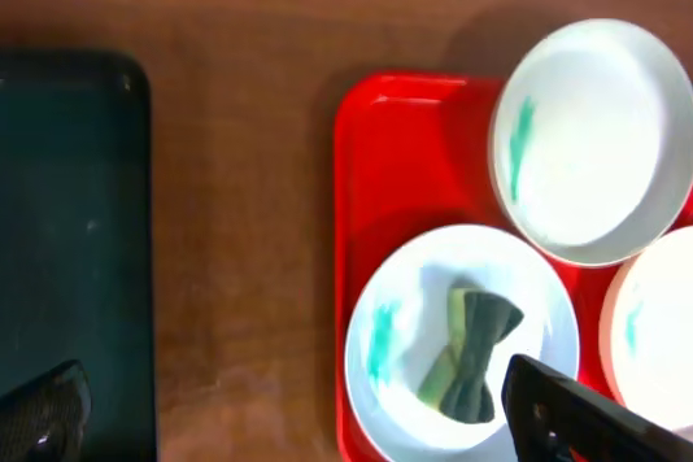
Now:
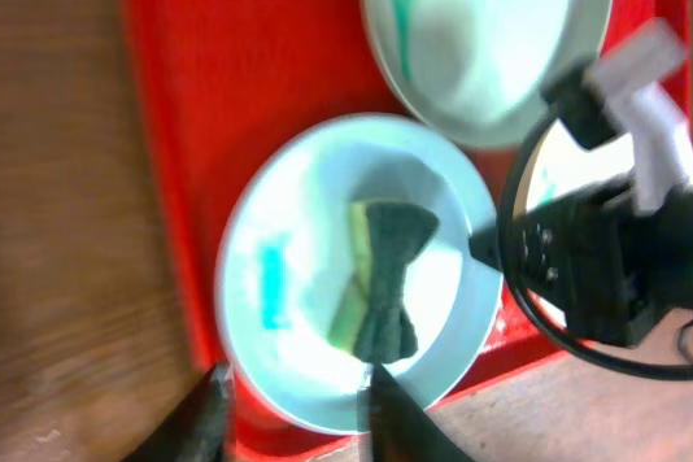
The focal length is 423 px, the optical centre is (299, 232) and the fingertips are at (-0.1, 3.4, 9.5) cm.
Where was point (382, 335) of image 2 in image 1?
[465, 399]
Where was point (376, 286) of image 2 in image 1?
[466, 358]
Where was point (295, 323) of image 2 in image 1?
[392, 375]
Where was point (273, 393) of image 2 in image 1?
[369, 429]
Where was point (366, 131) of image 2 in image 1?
[473, 239]
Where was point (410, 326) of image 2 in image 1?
[489, 396]
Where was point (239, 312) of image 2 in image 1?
[355, 356]
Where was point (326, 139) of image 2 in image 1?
[442, 239]
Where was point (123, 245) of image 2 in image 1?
[292, 289]
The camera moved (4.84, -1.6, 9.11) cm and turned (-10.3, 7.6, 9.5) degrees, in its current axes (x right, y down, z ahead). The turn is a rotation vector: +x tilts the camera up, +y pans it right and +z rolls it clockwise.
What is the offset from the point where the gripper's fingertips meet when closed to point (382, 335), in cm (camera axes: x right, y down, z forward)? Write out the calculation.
Match in image 1: (465, 399)
Lens distortion: small
Without the rotation = (465, 399) rotated by (10.3, -7.6, -9.5) degrees = (414, 289)
Parallax in y = 289 - 335 = -46 px
Pixels from centre = 289 - 232 = 57 px
Depth = (focal length × move down - pixels from centre × move ahead) / parallax = (423 × (-1.6) - 57 × 9.11) / (-46) = (-676.8 - 519.27) / (-46) = -1196.07 / (-46) = 26.0 cm
Right of the camera = (x - centre x) × depth / focal length = (382 - 299) × 26.0 / 423 = 5.1 cm
Down from the camera = (y - centre y) × depth / focal length = (335 - 232) × 26.0 / 423 = 6.3 cm
From the fingertips = (right, down, depth) - fingertips = (5.1, 6.3, 26.0) - (-0.1, 3.4, 9.5) = (5.2, 2.9, 16.5) cm
Would closing now pinch that exact spot? no
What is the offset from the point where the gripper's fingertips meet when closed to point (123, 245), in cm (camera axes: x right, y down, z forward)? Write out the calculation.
Match in image 1: (292, 289)
Lens distortion: small
Without the rotation = (292, 289) rotated by (10.3, -7.6, -9.5) degrees = (239, 218)
Parallax in x = 239 - 123 = 116 px
Pixels from centre = 239 - 299 = -60 px
Depth = (focal length × move right - pixels from centre × move ahead) / parallax = (423 × 4.84 - (-60) × 9.11) / 116 = (2047.32 - (-546.6)) / 116 = 2593.92 / 116 = 22.4 cm
Right of the camera = (x - centre x) × depth / focal length = (123 - 299) × 22.4 / 423 = -9.3 cm
Down from the camera = (y - centre y) × depth / focal length = (245 - 232) × 22.4 / 423 = 0.7 cm
From the fingertips = (right, down, depth) - fingertips = (-9.3, 0.7, 22.4) - (-0.1, 3.4, 9.5) = (-9.2, -2.7, 12.9) cm
Would closing now pinch that exact spot? no
